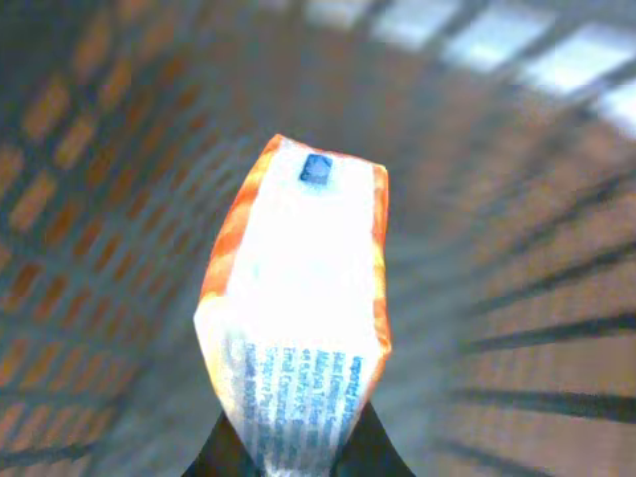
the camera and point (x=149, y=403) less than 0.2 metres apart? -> no
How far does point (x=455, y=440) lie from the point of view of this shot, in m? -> about 0.290 metres
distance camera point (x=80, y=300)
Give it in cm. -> about 25.8 centimetres
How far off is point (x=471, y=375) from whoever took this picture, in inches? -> about 12.0 inches
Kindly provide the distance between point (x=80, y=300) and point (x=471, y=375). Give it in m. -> about 0.264 metres
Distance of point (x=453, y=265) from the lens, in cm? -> about 36.3 centimetres
